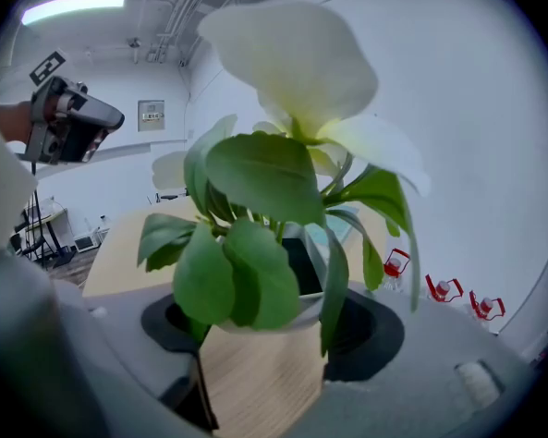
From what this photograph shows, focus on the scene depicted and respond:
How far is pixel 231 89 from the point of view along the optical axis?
1.044m

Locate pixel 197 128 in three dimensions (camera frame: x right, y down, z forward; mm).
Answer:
(-1186, -1395, 1750)

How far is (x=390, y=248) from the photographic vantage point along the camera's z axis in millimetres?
598

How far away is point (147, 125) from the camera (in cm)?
145.9

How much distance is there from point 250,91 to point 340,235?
1.327 meters

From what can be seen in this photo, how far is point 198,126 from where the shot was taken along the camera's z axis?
1.712m

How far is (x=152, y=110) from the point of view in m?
1.417

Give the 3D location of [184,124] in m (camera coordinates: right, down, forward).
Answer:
(-1.540, -1.627, 1.845)

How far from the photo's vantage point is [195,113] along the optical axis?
1684 mm

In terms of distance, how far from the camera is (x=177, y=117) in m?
1.736

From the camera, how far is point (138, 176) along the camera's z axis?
1640mm

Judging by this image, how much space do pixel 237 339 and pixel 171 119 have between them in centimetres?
290.9

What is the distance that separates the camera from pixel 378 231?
33.3 cm

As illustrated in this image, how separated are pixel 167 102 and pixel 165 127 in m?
0.473

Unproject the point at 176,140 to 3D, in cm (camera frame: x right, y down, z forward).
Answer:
(-165.8, -132.8, 188.2)
